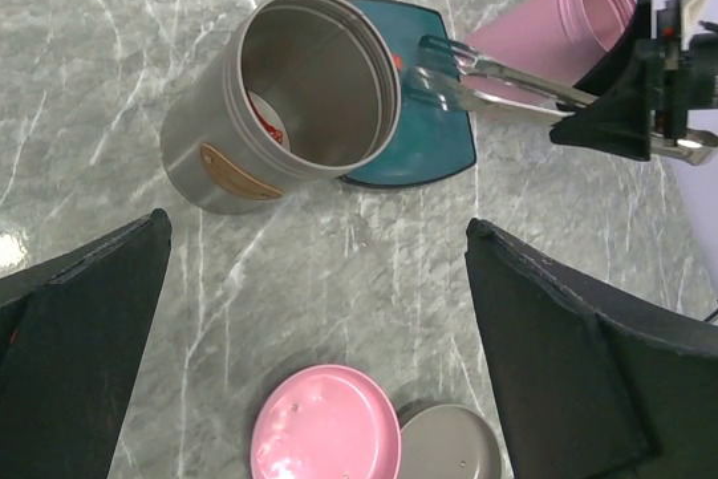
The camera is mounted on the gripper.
1. How much do the fingers need to go left or right to get in line with the grey lid near (x=449, y=442), in mm?
Estimate: 102 mm to the right.
2. my fingertips and the grey container near (x=313, y=63), less than 360 mm apart?
Yes.
3. What advance is still needed to bring the fingertips level with the grey lid near (x=449, y=442), in mm?
I'd say 19 mm.
4. How far forward is the pink lid near (x=328, y=427), measured from the fingertips along where the gripper points, in mm?
I'd say 15 mm.
